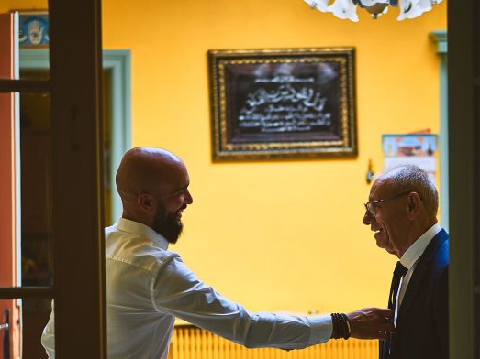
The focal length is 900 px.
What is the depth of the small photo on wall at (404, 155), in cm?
521.9
